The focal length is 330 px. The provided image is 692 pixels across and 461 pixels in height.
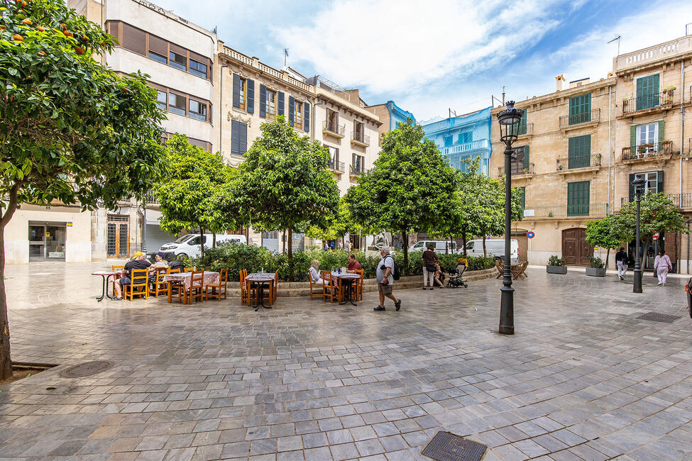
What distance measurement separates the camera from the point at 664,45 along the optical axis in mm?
22438

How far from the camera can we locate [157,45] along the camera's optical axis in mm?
20859

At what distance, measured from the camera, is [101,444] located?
2.92m

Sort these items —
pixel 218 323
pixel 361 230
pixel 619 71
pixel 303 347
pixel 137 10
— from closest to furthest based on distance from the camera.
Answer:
pixel 303 347 → pixel 218 323 → pixel 361 230 → pixel 137 10 → pixel 619 71

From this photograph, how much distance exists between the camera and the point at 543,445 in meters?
3.02

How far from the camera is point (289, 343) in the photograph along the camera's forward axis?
5.72 meters

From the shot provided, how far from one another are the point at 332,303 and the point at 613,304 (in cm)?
842

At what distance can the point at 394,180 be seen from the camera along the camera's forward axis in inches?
487

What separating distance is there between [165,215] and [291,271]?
22.4 feet

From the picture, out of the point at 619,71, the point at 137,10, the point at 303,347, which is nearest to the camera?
the point at 303,347

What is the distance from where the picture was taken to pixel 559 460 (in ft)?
9.21

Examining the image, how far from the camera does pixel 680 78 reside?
21.9 m

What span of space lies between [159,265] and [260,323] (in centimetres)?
561

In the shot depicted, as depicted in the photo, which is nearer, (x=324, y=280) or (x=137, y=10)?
(x=324, y=280)

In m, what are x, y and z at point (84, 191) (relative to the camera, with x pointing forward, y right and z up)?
(4.54, -3.59, 0.54)

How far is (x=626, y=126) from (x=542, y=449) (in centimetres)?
2965

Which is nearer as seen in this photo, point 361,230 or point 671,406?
point 671,406

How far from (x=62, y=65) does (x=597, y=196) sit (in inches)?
1215

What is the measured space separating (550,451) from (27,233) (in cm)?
2709

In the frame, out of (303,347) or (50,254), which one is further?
(50,254)

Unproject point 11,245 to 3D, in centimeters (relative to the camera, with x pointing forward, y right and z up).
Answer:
(1923, -1950, -85)

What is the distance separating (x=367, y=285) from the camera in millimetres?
11461

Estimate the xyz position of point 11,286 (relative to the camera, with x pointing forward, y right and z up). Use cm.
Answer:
(1109, -1121, -189)
